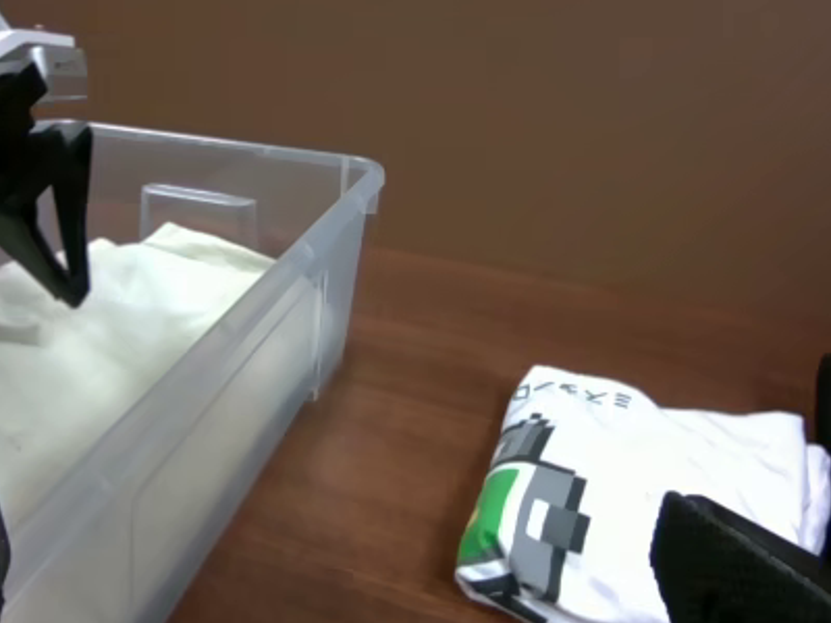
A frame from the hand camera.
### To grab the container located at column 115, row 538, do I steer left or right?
left

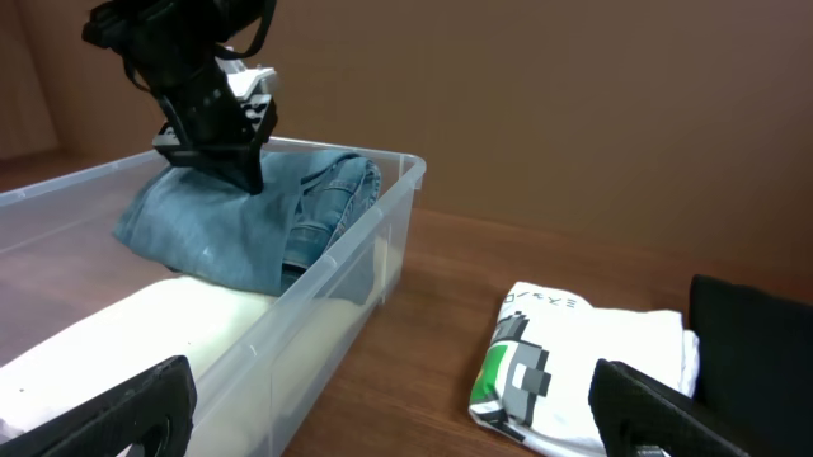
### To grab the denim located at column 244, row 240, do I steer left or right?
left

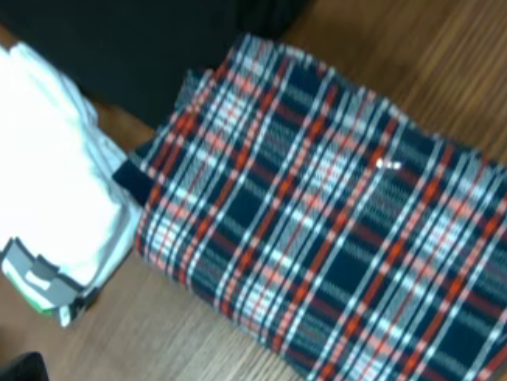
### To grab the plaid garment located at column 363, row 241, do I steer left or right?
right

